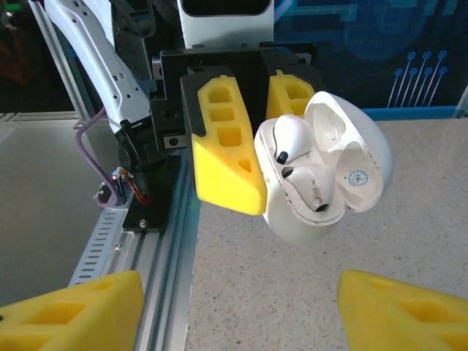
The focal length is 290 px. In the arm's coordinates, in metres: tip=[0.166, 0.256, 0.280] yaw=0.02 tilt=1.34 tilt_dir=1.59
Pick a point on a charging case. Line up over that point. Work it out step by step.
Charging case: pixel (349, 144)
Going straight down, the gripper lands: below the picture
Gap right in the picture ≈ 0.037 m
Gap up in the picture ≈ 0.031 m
Picture right, in the arm's axes = (cos(yaw), sin(yaw)) = (cos(0.02), sin(0.02)) = (1.000, 0.020)
Picture up, in the arm's axes = (-sin(yaw), cos(yaw)) = (-0.020, 1.000)
Move = gap right × picture right + gap up × picture up = 0.037 × (1.000, 0.020) + 0.031 × (-0.020, 1.000) = (0.036, 0.032) m
Target = tip + move = (0.166, 0.256) + (0.036, 0.032) = (0.202, 0.288) m
Distance to move = √(0.036² + 0.032²) = 0.048 m
Lined up before the move (within 0.02 m)? 0.048 ≥ 0.02, so no
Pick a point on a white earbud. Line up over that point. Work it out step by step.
White earbud: pixel (312, 180)
Going straight down, the gripper lands: below the picture
Gap right in the picture ≈ 0.022 m
Gap up in the picture ≈ 0.019 m
Picture right, in the arm's axes = (cos(yaw), sin(yaw)) = (cos(0.02), sin(0.02)) = (1.000, 0.020)
Picture up, in the arm's axes = (-sin(yaw), cos(yaw)) = (-0.020, 1.000)
Move = gap right × picture right + gap up × picture up = 0.022 × (1.000, 0.020) + 0.019 × (-0.020, 1.000) = (0.022, 0.019) m
Target = tip + move = (0.166, 0.256) + (0.022, 0.019) = (0.188, 0.275) m
Distance to move = √(0.022² + 0.019²) = 0.029 m
Lined up before the move (within 0.02 m)? 0.029 ≥ 0.02, so no
